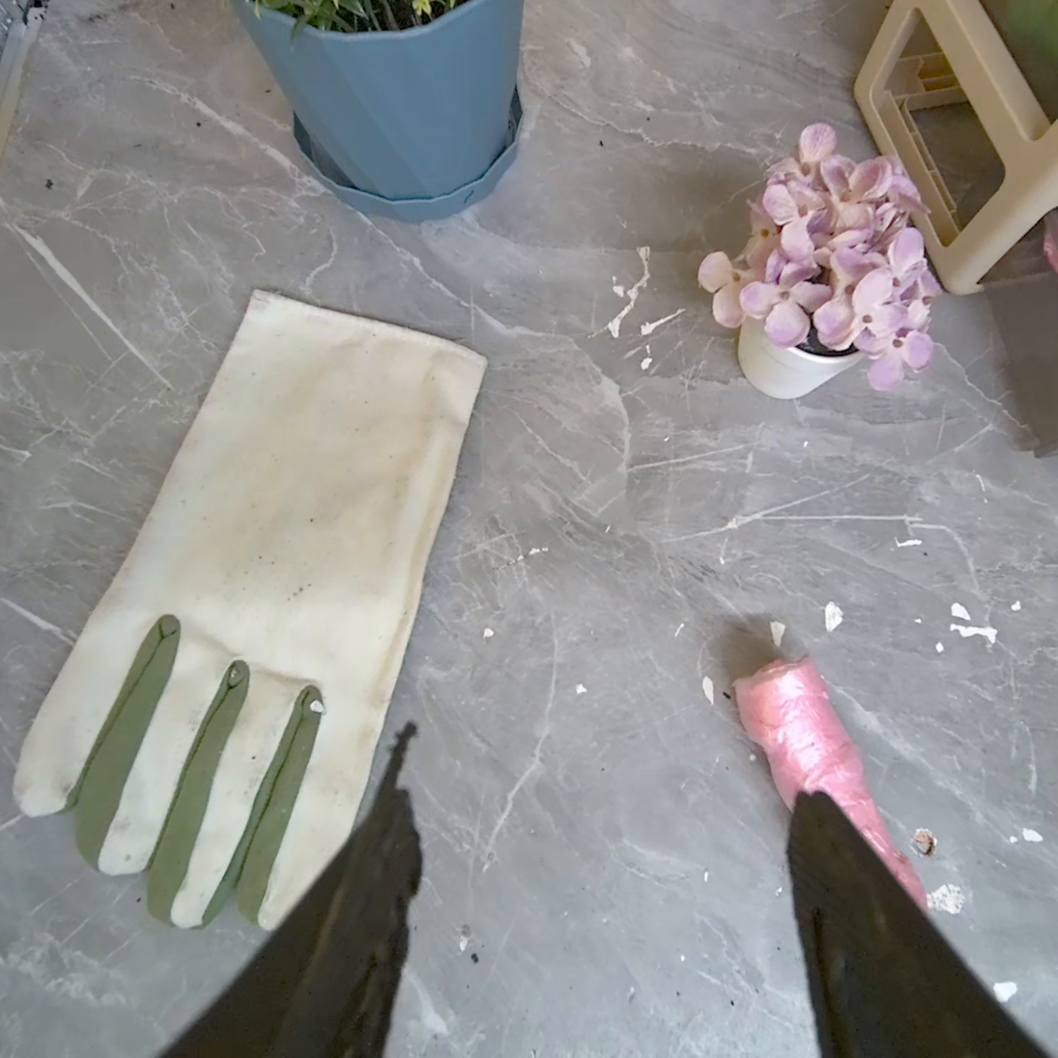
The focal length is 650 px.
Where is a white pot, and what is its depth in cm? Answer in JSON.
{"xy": [786, 371], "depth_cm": 32.5}
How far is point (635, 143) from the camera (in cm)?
41.0
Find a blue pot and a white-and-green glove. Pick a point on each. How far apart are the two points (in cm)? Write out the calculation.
Blue pot: at (407, 101), depth: about 28.9 cm
White-and-green glove: at (207, 746), depth: about 27.1 cm
Offset in the image plane: about 27.3 cm
Depth offset = 28.9 - 27.1 = 1.8 cm
Straight-line distance = sqrt(offset in the image plane^2 + depth offset^2) = sqrt(27.3^2 + 1.8^2) = 27.4 cm
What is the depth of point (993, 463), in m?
0.354
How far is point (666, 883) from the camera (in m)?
0.277
